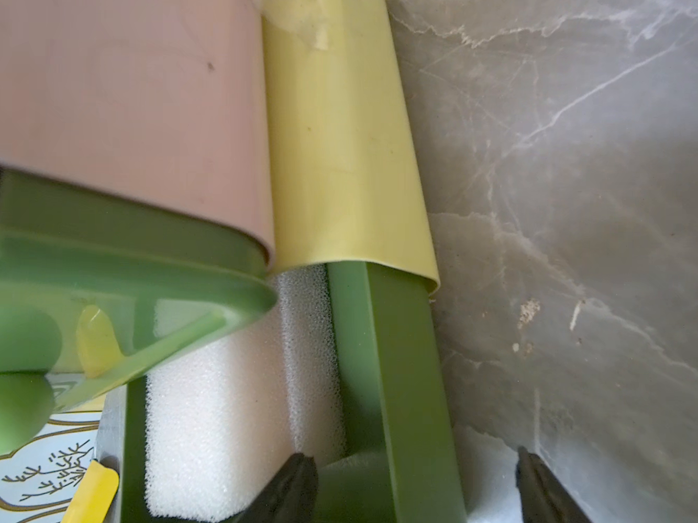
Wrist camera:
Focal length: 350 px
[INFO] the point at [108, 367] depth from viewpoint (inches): 5
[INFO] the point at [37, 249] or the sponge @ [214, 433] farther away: sponge @ [214, 433]
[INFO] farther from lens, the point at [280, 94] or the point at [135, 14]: point at [280, 94]
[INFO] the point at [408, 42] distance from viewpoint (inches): 7
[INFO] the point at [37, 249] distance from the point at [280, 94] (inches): 3
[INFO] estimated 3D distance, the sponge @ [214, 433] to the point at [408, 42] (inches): 8
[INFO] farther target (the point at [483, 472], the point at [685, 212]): point at [483, 472]
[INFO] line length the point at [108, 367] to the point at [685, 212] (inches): 7
